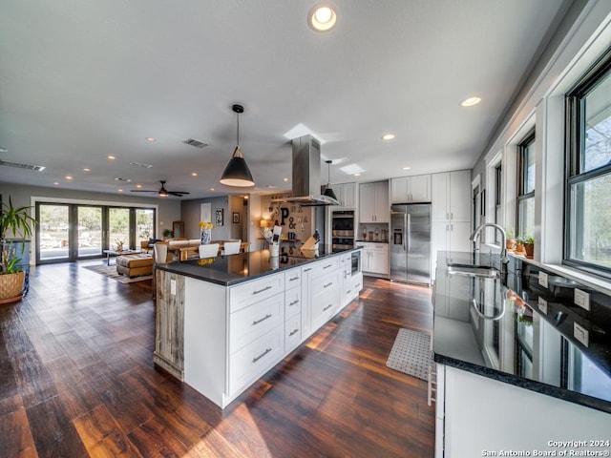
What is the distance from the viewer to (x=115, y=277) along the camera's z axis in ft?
17.7

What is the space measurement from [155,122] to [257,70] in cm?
163

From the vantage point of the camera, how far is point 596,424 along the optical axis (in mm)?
545

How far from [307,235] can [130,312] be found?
5301 mm

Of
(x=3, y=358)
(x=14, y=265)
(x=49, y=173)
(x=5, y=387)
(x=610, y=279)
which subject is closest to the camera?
(x=610, y=279)

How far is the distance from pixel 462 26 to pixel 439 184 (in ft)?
13.5

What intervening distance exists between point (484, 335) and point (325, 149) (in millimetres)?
3119

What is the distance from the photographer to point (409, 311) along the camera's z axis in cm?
343

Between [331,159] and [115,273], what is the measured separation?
6.19 metres

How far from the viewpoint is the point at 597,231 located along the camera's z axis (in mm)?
1227

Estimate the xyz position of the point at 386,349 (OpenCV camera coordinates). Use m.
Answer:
(0.86, 1.29, 2.37)

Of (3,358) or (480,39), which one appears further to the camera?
(3,358)

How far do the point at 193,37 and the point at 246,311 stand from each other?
1.90 metres

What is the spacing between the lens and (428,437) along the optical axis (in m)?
1.40

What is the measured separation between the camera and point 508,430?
0.63 m

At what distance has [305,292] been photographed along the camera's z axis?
246cm

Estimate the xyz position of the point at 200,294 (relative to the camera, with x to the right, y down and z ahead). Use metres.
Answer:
(-0.81, 0.51, 1.73)

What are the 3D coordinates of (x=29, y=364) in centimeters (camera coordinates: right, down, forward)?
(-256, 126, 206)

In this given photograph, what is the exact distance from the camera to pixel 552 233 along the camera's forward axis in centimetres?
148

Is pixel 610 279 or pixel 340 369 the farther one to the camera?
pixel 340 369

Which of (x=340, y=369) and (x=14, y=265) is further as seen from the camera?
(x=14, y=265)

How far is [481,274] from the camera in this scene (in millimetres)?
2178

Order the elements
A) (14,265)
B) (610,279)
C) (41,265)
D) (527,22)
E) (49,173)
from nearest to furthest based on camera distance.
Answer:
(610,279), (527,22), (14,265), (49,173), (41,265)
